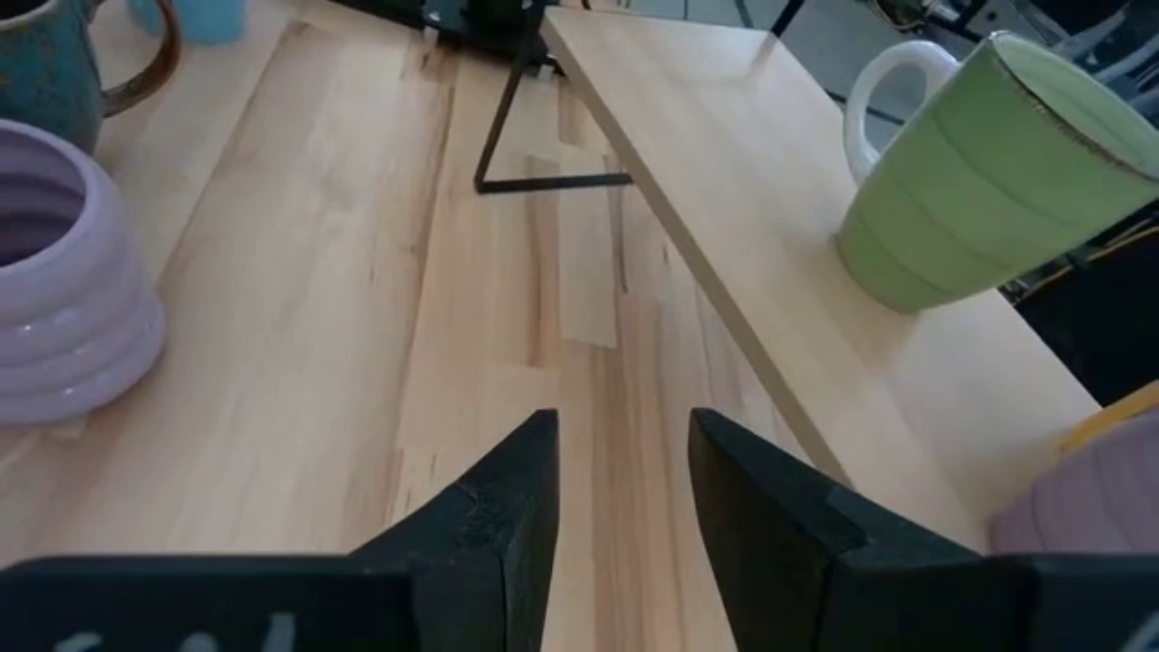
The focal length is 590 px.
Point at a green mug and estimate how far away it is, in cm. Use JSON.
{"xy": [978, 172], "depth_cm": 21.7}
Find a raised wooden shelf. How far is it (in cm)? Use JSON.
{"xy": [761, 254], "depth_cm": 27.8}
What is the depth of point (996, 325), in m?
0.318
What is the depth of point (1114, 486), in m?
0.182
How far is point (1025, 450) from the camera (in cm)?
26.9
